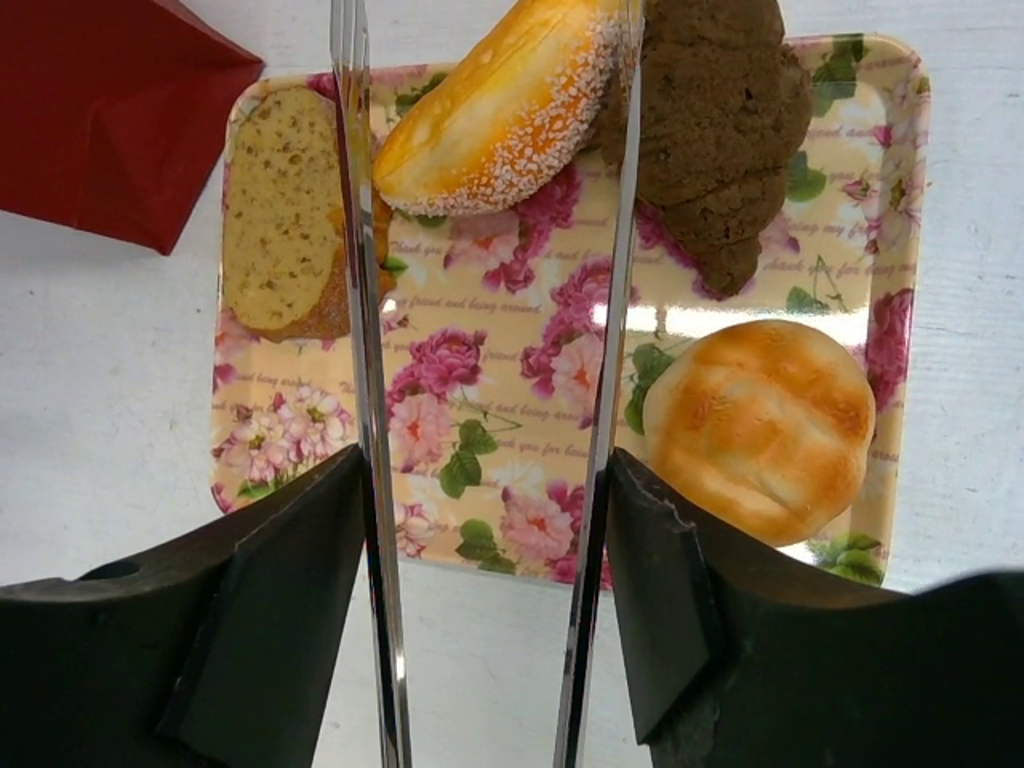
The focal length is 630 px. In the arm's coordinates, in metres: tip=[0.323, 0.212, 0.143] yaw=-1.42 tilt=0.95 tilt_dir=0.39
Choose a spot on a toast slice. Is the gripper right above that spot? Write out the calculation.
Toast slice: pixel (280, 210)
Spot straight below the gripper: (587, 440)
Gap right in the picture ~ -0.134 m
Gap up in the picture ~ 0.100 m
Picture right, in the arm's axes = (cos(yaw), sin(yaw)) = (cos(-1.42), sin(-1.42)) = (0.150, -0.989)
Picture up, in the arm's axes = (-sin(yaw), cos(yaw)) = (0.989, 0.150)
Move = gap right * picture right + gap up * picture up = -0.134 * (0.150, -0.989) + 0.100 * (0.989, 0.150) = (0.079, 0.148) m
New position = tip + move = (0.323, 0.212) + (0.079, 0.148) = (0.402, 0.360) m
Length of the move = sqrt(0.079**2 + 0.148**2) = 0.168 m
Lined up (within 0.02 m)? 0.168 >= 0.02, so no
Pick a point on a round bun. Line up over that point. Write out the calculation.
Round bun: pixel (760, 423)
Spot straight below the gripper: (587, 440)
Gap right in the picture ~ 0.066 m
Gap up in the picture ~ 0.008 m
Picture right, in the arm's axes = (cos(yaw), sin(yaw)) = (cos(-1.42), sin(-1.42)) = (0.150, -0.989)
Picture up, in the arm's axes = (-sin(yaw), cos(yaw)) = (0.989, 0.150)
Move = gap right * picture right + gap up * picture up = 0.066 * (0.150, -0.989) + 0.008 * (0.989, 0.150) = (0.018, -0.064) m
New position = tip + move = (0.323, 0.212) + (0.018, -0.064) = (0.341, 0.148) m
Length of the move = sqrt(0.018**2 + (-0.064)**2) = 0.066 m
Lined up already (within 0.02 m)? 0.066 >= 0.02, so no
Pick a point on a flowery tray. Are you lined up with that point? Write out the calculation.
Flowery tray: pixel (466, 368)
Spot straight below the gripper: (587, 440)
Gap right in the picture ~ -0.054 m
Gap up in the picture ~ 0.029 m
Picture right, in the arm's axes = (cos(yaw), sin(yaw)) = (cos(-1.42), sin(-1.42)) = (0.150, -0.989)
Picture up, in the arm's axes = (-sin(yaw), cos(yaw)) = (0.989, 0.150)
Move = gap right * picture right + gap up * picture up = -0.054 * (0.150, -0.989) + 0.029 * (0.989, 0.150) = (0.021, 0.058) m
New position = tip + move = (0.323, 0.212) + (0.021, 0.058) = (0.344, 0.270) m
Length of the move = sqrt(0.021**2 + 0.058**2) = 0.062 m
Lined up (within 0.02 m)? 0.062 >= 0.02, so no
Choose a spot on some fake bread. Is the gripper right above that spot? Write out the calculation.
Fake bread: pixel (504, 104)
Spot straight below the gripper: (587, 440)
Gap right in the picture ~ -0.015 m
Gap up in the picture ~ 0.114 m
Picture right, in the arm's axes = (cos(yaw), sin(yaw)) = (cos(-1.42), sin(-1.42)) = (0.150, -0.989)
Picture up, in the arm's axes = (-sin(yaw), cos(yaw)) = (0.989, 0.150)
Move = gap right * picture right + gap up * picture up = -0.015 * (0.150, -0.989) + 0.114 * (0.989, 0.150) = (0.110, 0.032) m
New position = tip + move = (0.323, 0.212) + (0.110, 0.032) = (0.433, 0.244) m
Length of the move = sqrt(0.110**2 + 0.032**2) = 0.115 m
Lined up (within 0.02 m)? 0.115 >= 0.02, so no
